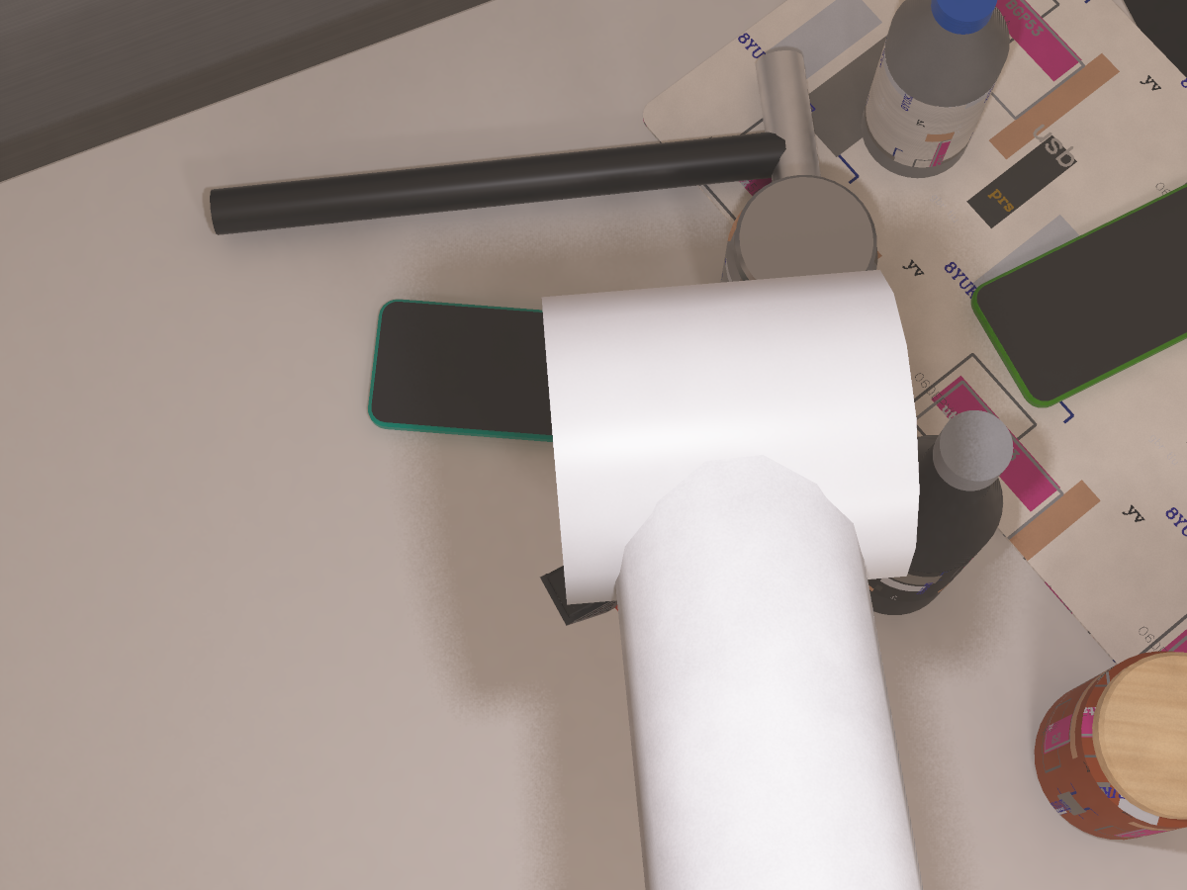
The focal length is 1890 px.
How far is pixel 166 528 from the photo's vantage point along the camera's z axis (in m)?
1.001

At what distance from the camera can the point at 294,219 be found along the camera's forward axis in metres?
1.023

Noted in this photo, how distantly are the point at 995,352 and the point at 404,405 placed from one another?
32.0 cm

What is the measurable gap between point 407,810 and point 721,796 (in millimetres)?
493

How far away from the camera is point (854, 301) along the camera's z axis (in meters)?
0.564

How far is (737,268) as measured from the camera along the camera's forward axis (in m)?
0.910

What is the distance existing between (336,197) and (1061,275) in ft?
1.293

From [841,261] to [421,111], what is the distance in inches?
11.34

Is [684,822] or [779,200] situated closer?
[684,822]

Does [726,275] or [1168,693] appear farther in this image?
[726,275]

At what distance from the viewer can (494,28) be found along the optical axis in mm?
1075

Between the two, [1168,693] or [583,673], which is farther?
[583,673]

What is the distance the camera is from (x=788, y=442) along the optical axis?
0.546m

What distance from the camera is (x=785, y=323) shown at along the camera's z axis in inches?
22.02

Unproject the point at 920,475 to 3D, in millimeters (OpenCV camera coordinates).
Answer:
(141, 13, 815)

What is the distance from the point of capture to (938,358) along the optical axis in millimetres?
1021

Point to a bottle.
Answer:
[933, 83]

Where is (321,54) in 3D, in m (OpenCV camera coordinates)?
(-0.195, -0.281, 1.360)
